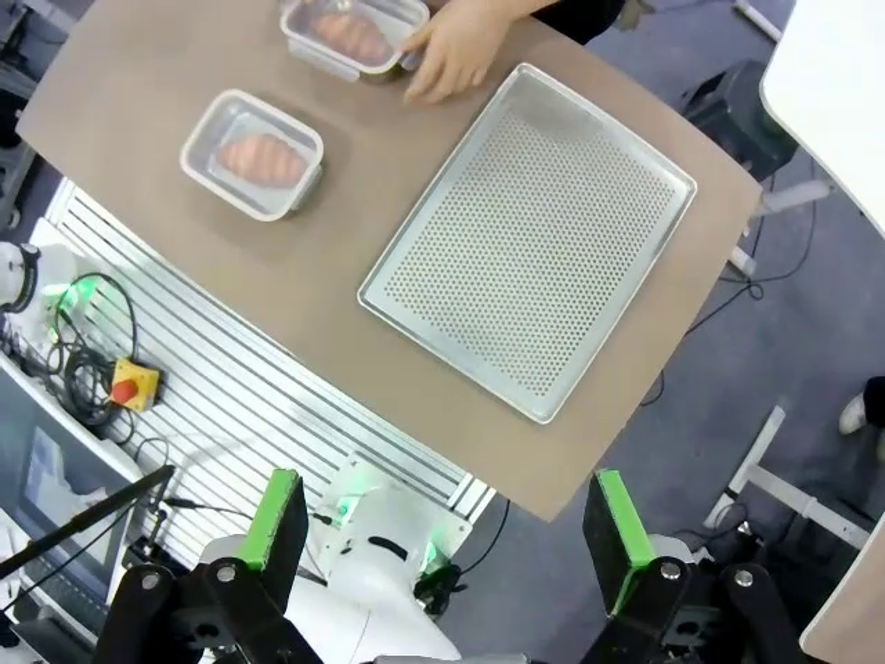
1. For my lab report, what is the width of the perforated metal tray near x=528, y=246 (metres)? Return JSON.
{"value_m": 0.306}
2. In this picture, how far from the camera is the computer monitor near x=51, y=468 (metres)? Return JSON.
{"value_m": 0.762}
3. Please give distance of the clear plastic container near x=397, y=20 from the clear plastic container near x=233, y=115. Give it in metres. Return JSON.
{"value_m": 0.274}
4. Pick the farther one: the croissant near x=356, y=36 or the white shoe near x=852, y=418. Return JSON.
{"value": "white shoe"}
